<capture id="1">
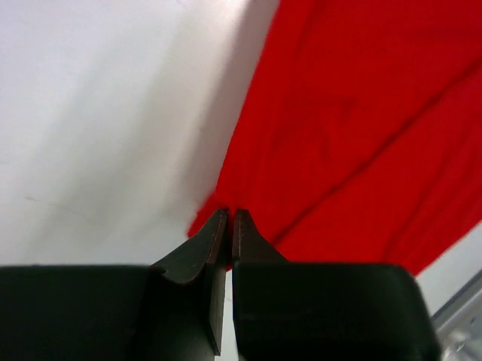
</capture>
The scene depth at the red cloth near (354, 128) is 223 millimetres.
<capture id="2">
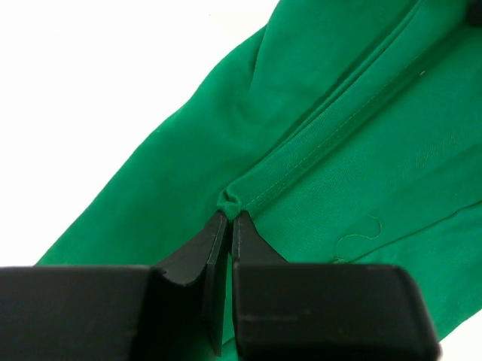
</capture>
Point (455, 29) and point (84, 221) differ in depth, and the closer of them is point (455, 29).
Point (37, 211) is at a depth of 169 millimetres.
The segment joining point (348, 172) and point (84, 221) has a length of 146 millimetres.
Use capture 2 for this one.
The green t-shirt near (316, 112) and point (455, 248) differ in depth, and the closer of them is the green t-shirt near (316, 112).
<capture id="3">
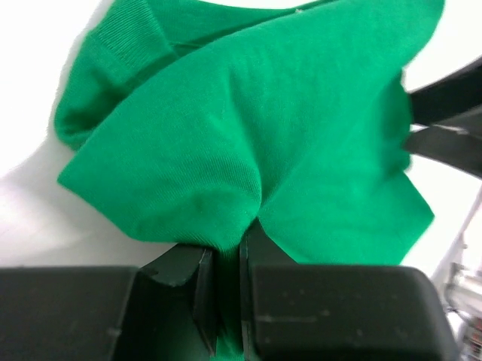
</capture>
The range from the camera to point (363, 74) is 180 millimetres.
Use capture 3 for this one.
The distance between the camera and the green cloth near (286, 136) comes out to 149 millimetres.
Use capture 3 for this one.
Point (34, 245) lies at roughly 98 millimetres from the camera.
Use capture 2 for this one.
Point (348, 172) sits 152 millimetres from the camera.
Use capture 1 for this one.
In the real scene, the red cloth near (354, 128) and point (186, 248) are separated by 176 millimetres, point to point.
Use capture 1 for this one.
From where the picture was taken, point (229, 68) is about 189 millimetres away.
